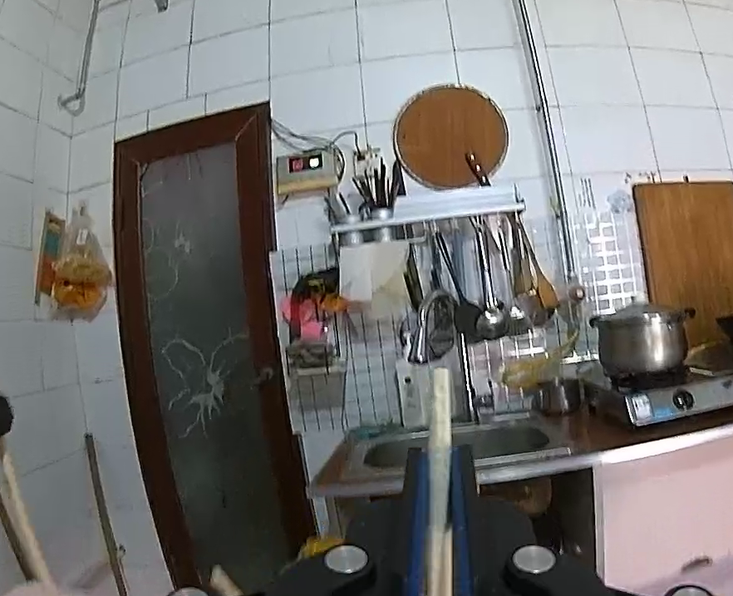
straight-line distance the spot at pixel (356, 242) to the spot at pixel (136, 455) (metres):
1.14
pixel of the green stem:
green stem not visible
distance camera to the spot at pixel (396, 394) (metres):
1.59
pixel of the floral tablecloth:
not in this picture
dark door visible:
yes
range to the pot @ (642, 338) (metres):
1.12
